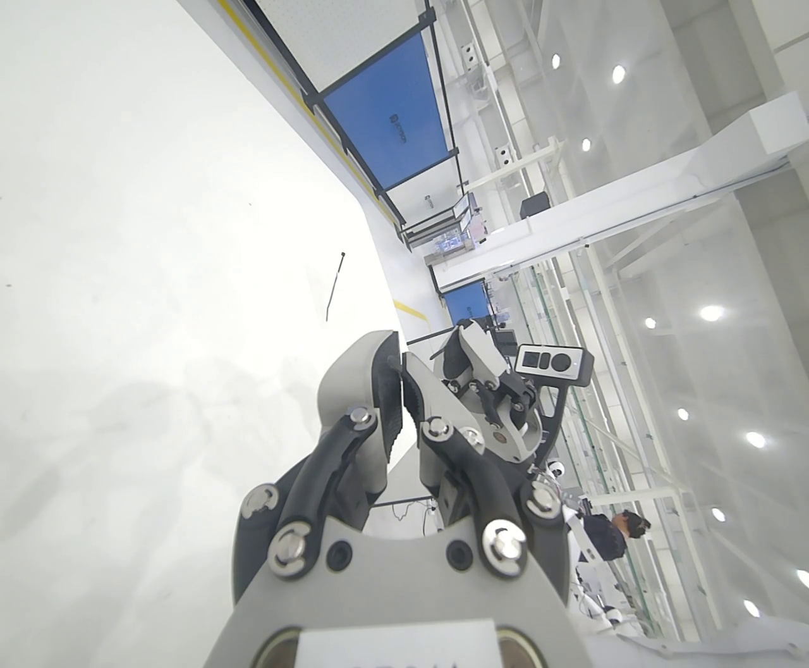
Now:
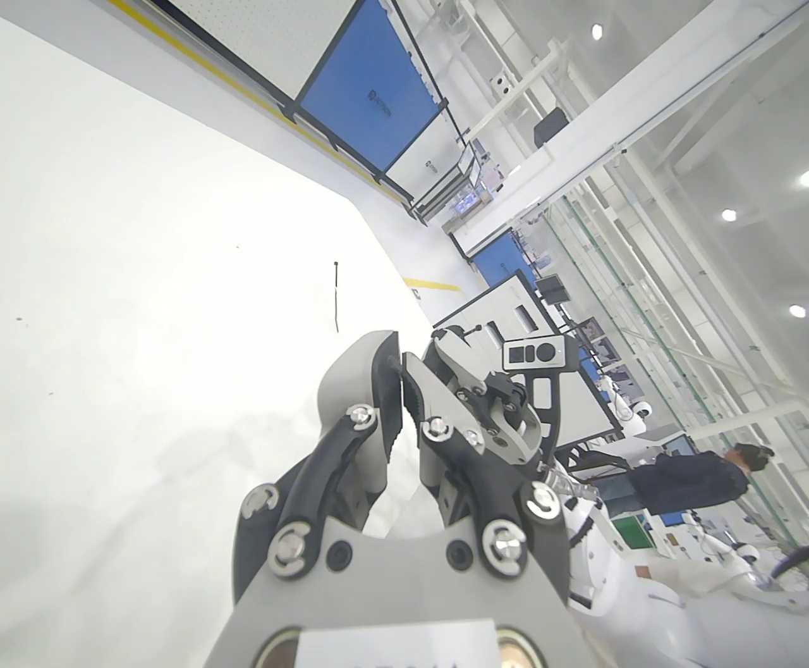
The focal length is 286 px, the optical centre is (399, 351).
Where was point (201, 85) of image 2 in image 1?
[232, 41]
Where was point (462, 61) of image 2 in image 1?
[477, 123]
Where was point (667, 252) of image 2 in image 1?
[601, 338]
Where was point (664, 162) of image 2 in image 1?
[613, 265]
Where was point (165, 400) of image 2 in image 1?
[148, 335]
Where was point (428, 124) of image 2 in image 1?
[436, 164]
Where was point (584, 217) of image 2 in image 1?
[544, 290]
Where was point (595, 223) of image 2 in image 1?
[551, 297]
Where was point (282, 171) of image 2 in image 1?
[308, 152]
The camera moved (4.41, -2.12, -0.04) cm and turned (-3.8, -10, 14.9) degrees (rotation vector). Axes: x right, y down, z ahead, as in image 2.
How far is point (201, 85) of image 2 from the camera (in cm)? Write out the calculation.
Match in image 1: (232, 41)
Lens distortion: too large to triangulate
Depth by eye: about 136.4 cm
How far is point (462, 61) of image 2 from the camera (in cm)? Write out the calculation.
Match in image 1: (477, 123)
Lens distortion: small
Corrected for the turn = (477, 123) rotated by (3.8, 10, -14.9) degrees = (467, 57)
Shift in x = 467 - 462 = 5 px, too small to triangulate
Depth by eye: about 390.7 cm
